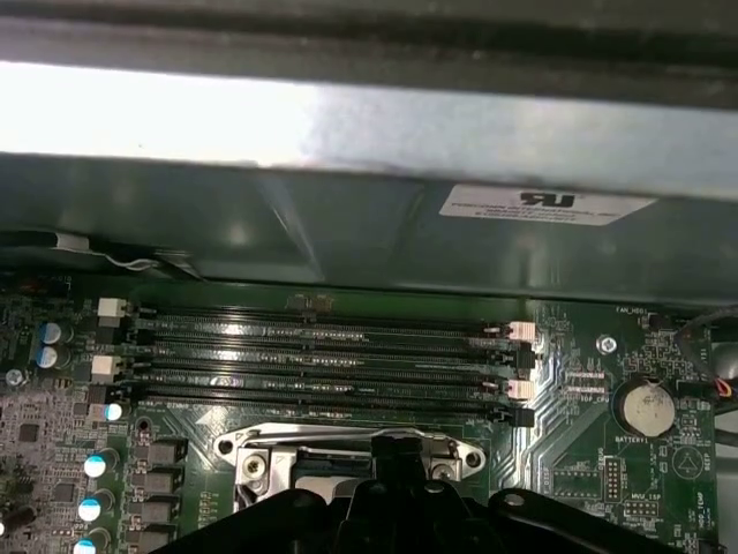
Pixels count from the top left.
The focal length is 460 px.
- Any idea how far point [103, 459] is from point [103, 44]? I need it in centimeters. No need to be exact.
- 17 cm
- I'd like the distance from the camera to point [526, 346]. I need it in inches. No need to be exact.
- 6 in
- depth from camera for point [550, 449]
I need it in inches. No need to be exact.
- 7 in
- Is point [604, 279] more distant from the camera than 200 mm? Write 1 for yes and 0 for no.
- 0
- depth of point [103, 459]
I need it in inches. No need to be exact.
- 6 in
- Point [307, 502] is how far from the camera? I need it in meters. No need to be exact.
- 0.11 m
